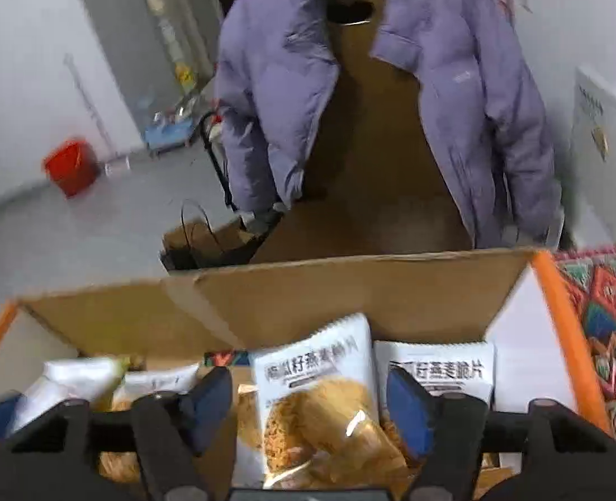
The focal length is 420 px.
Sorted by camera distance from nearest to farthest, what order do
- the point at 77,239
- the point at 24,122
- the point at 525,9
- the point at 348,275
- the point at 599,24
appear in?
the point at 348,275 < the point at 599,24 < the point at 525,9 < the point at 77,239 < the point at 24,122

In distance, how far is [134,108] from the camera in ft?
7.734

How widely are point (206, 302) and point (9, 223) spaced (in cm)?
312.2

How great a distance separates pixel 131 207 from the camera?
6.843 ft

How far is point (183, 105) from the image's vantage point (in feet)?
9.114

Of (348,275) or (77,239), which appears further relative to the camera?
(77,239)

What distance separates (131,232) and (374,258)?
1934mm

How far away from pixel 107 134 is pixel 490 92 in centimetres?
238.5

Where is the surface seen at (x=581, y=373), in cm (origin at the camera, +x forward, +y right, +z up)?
(12.1, 9.9, -4.3)

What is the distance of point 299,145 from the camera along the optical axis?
2.668ft

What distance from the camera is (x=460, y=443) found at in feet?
0.232

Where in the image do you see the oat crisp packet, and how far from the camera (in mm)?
[315,395], 184 mm

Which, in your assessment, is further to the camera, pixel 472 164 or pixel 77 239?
pixel 77 239

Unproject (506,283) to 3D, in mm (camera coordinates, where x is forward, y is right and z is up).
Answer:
(183, 95, -15)

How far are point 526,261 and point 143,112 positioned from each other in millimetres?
2704

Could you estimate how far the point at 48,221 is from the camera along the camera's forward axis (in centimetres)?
227.6

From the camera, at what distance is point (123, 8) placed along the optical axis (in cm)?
221.9

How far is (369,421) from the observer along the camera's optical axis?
0.166 metres
